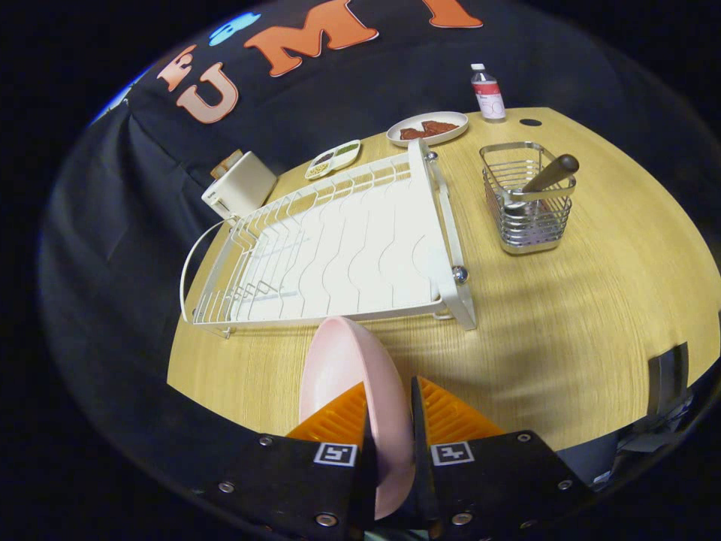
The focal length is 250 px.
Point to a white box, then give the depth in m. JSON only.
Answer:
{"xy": [240, 185], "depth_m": 0.539}

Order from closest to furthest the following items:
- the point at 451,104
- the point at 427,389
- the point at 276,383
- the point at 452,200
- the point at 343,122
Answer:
the point at 427,389 → the point at 276,383 → the point at 452,200 → the point at 451,104 → the point at 343,122

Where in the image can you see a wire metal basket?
[527, 199]

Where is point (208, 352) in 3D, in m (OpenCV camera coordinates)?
(-0.308, 0.176, 0.394)

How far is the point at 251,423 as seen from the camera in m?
0.253

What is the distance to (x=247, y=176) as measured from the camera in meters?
0.563

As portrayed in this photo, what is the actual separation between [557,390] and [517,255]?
0.525 feet

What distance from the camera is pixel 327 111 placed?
1.901ft

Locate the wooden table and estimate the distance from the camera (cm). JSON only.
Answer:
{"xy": [581, 330], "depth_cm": 14.4}

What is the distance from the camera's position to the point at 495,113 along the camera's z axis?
14.28 inches

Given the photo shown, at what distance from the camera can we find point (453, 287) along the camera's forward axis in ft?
0.424

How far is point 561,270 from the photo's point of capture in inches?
7.25

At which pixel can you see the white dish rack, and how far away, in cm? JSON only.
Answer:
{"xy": [333, 255], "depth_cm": 34.3}

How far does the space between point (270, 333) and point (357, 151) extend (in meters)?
0.472

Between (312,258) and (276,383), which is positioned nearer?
(276,383)

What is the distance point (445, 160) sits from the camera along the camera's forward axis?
37.3 centimetres

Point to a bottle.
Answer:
[487, 93]

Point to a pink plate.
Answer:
(348, 376)

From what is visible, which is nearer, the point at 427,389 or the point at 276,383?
the point at 427,389

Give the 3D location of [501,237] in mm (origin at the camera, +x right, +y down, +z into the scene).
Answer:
(140, -40, 218)

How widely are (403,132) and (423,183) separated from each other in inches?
17.51

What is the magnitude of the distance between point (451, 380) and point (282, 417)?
0.210 m

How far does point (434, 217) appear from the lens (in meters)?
0.146
